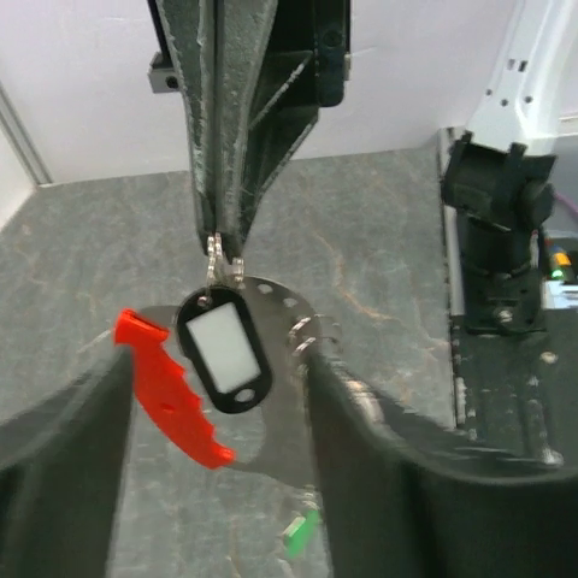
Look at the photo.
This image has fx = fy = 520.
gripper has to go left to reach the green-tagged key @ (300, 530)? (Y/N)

N

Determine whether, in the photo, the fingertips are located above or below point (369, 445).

above

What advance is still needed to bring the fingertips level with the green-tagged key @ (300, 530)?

32 millimeters

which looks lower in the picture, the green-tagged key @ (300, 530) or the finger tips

the green-tagged key @ (300, 530)

